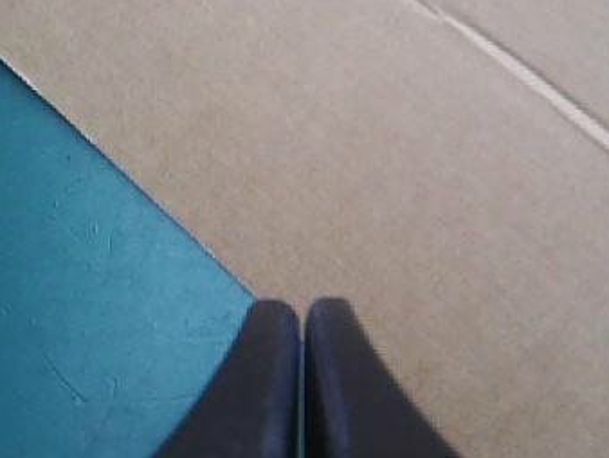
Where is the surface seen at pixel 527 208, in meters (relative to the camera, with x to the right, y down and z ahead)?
(0.063, -0.006, 0.253)

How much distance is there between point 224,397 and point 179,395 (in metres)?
0.17

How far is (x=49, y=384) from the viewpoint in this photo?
0.833 ft

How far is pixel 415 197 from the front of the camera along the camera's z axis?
0.26m

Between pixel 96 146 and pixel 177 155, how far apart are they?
24 mm

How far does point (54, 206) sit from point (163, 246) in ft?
0.11

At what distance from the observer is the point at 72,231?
0.26 metres

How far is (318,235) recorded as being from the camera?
0.25 m

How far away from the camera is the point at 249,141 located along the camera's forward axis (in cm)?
26.0

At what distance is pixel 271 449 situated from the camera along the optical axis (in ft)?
0.28

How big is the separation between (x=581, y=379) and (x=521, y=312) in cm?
2.2

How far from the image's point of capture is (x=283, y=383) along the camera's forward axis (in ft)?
0.32

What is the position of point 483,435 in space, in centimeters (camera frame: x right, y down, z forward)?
(4.7, 5.4, 24.4)

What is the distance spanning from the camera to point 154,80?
0.866ft

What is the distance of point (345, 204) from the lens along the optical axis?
256mm

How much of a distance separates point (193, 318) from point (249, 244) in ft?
0.09

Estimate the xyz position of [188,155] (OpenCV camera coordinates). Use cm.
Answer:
(-3.4, -2.1, 26.0)

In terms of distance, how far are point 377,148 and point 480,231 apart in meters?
0.04
